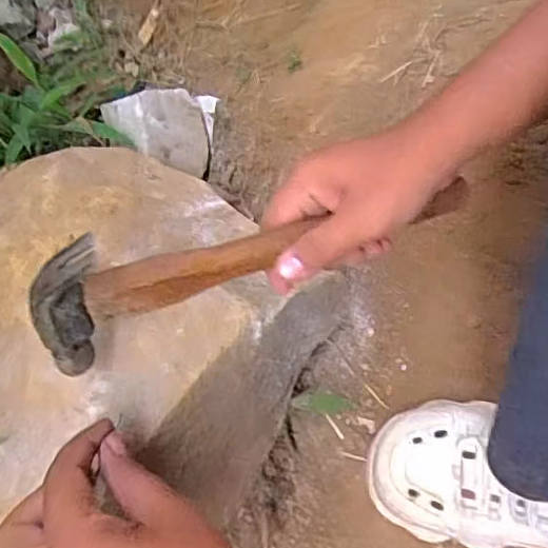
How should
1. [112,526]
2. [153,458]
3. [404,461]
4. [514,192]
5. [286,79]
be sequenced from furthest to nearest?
[286,79], [514,192], [404,461], [153,458], [112,526]

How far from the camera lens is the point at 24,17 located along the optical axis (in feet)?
2.345

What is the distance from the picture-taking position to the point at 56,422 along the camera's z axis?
0.407m

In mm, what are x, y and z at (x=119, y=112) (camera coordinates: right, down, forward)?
(-154, -162, 597)

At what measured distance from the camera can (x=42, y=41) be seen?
0.733m

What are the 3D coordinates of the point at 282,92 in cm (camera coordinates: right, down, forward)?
(1.0, -19.4, 62.9)

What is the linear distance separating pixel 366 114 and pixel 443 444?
305 mm

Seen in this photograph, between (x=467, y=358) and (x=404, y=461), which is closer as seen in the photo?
(x=404, y=461)

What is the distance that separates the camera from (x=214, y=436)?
443 mm

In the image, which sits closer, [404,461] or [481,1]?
[404,461]

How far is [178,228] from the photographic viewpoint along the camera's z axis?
0.490 metres

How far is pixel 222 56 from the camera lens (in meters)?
0.692

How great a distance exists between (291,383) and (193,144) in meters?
0.263

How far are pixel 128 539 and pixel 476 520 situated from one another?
29.2 cm

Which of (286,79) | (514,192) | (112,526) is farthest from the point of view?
(286,79)

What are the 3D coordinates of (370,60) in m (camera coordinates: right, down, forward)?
(0.096, -0.212, 0.580)

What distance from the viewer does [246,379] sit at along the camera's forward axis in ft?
1.480

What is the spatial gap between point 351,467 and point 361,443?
0.88 inches

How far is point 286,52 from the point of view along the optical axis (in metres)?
0.650

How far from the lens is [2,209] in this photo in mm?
502

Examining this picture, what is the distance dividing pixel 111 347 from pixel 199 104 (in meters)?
0.317

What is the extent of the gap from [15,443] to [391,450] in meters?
0.280
